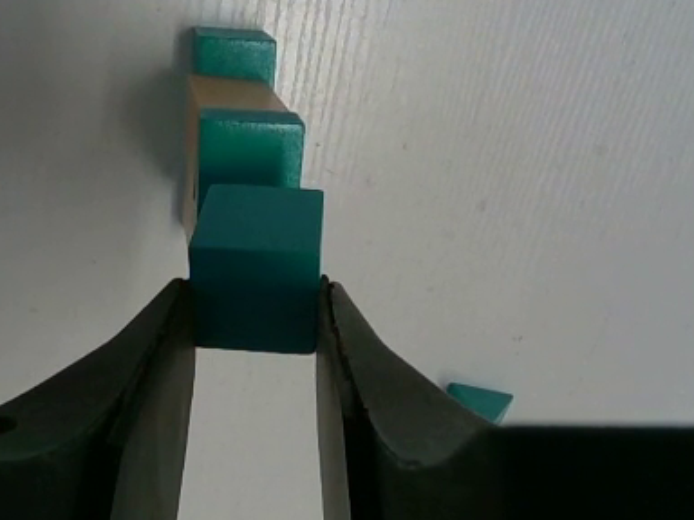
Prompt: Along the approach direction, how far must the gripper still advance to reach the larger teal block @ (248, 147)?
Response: It's 3.7 cm.

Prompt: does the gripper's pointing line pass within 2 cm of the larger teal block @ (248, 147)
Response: yep

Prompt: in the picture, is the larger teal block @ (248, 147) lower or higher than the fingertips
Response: The larger teal block @ (248, 147) is higher in the picture.

